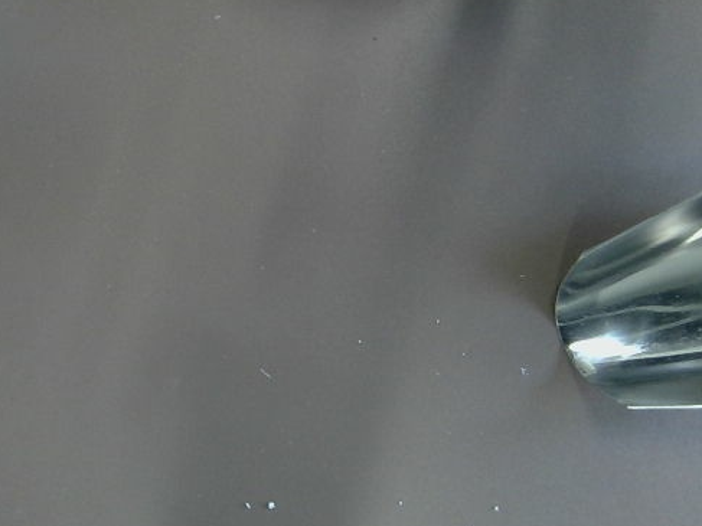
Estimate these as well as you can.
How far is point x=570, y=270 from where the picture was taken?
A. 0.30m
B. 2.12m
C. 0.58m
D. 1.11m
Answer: A
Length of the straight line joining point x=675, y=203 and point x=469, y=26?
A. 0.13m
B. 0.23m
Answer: A
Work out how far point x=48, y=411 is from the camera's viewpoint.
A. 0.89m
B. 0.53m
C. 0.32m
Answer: C
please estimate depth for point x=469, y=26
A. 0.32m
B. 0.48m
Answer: A
